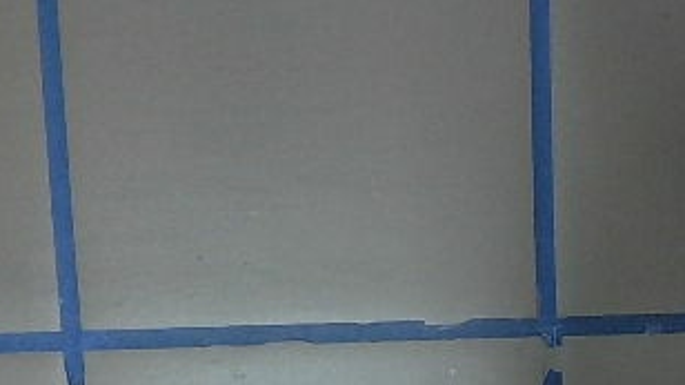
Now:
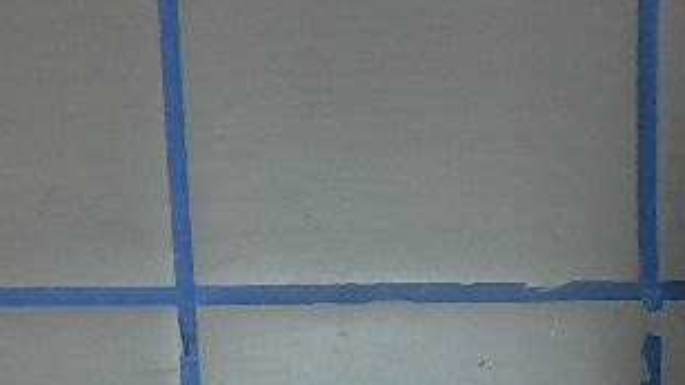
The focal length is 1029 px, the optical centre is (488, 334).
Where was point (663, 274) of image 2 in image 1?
[562, 310]
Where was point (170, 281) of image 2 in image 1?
[55, 326]
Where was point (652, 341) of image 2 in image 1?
[553, 377]
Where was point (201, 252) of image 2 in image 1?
[88, 296]
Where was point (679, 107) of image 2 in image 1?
[573, 144]
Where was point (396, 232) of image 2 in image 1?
[292, 272]
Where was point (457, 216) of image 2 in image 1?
[353, 255]
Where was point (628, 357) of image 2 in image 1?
out of view
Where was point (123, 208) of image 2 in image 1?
[4, 251]
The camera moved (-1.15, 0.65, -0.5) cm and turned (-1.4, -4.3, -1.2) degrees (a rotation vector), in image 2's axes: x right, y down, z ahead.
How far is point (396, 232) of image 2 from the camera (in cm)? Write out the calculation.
Match in image 1: (292, 272)
Lens distortion: small
Without the rotation = (292, 272) rotated by (1.4, 4.3, 1.2) degrees = (372, 244)
Shift in x = 372 - 396 = -24 px
Pixels from centre = 372 - 488 = -116 px
Depth = (focal length * move right - pixels from centre * move ahead) / shift = (1029 * (-1.15) - (-116) * (-0.5)) / (-24) = (-1183.35 - 58) / (-24) = -1241.35 / (-24) = 51.7 cm
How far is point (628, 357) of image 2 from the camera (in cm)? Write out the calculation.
Match in image 1: out of view, so can't triangulate
Depth by eye ≈ 52.5 cm
